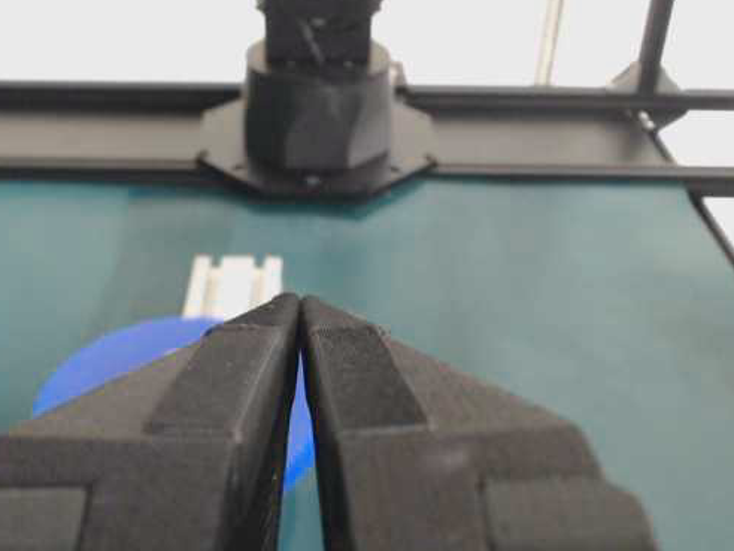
Question: How much distance separates the camera from the spot at pixel (290, 93), in inches?
Answer: 30.3 in

Question: Can you tell how far the spot at pixel (315, 227) is from the camera, in inches?
Answer: 29.8 in

Question: Looking at this photo, would you say the spot at pixel (385, 117) is nearer to the camera than the spot at pixel (382, 414)?
Answer: no

Question: What's the additional depth of the spot at pixel (615, 311) compared with the spot at pixel (245, 408), in inches?
Answer: 22.1 in

Question: Give the 3D distance separating the spot at pixel (615, 311) and the spot at pixel (290, 93). (Unit: inches)
Answer: 12.1 in

